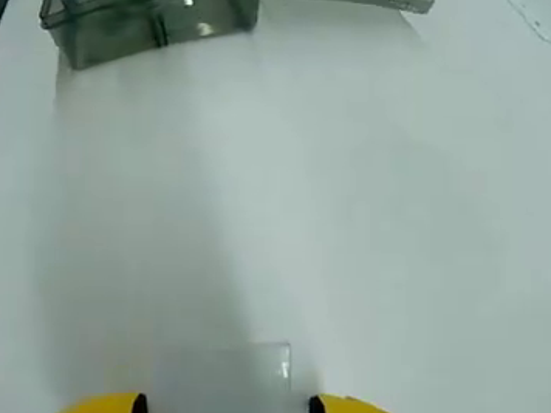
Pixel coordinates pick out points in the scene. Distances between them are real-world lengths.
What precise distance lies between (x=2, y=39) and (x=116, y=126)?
0.163 m

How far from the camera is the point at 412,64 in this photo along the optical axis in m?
0.184

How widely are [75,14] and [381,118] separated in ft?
0.523

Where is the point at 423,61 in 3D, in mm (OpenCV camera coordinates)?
(100, -98, 188)

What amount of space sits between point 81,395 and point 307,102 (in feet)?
0.558

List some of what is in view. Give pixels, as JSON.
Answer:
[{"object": "small clear divider", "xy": [225, 390]}]

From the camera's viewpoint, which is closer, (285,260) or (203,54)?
(285,260)

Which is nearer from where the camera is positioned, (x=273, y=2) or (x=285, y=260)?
(x=285, y=260)

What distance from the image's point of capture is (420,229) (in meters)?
0.144

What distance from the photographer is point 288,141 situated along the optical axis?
150 millimetres

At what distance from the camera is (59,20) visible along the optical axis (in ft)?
0.366

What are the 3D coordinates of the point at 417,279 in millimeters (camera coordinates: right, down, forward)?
(65, 30, 136)

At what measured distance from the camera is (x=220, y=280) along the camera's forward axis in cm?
12.4

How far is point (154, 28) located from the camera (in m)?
0.144

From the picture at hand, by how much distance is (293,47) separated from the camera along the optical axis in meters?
0.174

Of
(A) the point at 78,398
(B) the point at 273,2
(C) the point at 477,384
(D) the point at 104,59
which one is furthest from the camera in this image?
(B) the point at 273,2

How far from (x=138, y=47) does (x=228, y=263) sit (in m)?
0.126

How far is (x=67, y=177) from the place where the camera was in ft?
0.431
